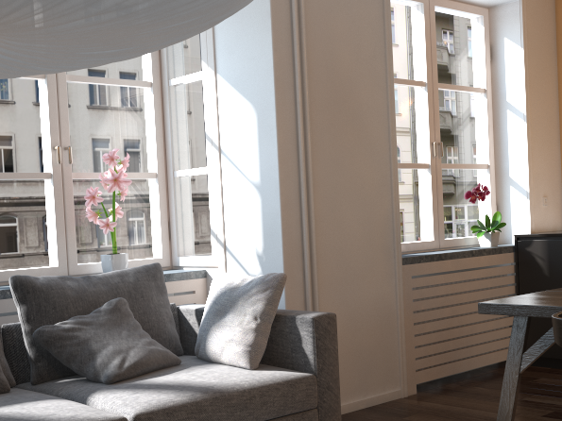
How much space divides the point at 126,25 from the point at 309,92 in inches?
112

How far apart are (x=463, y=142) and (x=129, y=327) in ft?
165

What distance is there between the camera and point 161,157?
490 centimetres

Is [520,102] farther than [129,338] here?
Yes

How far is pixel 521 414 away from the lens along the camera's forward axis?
434 cm

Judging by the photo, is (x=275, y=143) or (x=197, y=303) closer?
(x=275, y=143)

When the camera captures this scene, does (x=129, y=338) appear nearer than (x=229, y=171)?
Yes

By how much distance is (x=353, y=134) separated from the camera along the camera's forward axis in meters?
4.66

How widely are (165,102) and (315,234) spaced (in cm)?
127

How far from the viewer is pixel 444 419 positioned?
430 centimetres

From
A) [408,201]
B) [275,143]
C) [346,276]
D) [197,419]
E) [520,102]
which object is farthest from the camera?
[408,201]

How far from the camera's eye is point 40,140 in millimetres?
51913

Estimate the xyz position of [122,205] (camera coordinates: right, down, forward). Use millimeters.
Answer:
(-10109, -335, 52790)

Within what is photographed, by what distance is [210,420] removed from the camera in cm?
313

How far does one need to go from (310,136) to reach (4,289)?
1716 millimetres

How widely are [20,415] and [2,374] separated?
0.46 m

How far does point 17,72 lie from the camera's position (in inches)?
76.6

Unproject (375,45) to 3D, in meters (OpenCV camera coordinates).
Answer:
(0.53, -0.93, 4.82)

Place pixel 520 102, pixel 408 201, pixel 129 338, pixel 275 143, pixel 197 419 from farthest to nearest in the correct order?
pixel 408 201
pixel 520 102
pixel 275 143
pixel 129 338
pixel 197 419

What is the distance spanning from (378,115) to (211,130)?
0.96 meters

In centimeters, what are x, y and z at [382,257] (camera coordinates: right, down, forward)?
(57, 27, 479)

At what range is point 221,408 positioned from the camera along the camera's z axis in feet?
10.4

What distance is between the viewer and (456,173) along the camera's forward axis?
51899mm
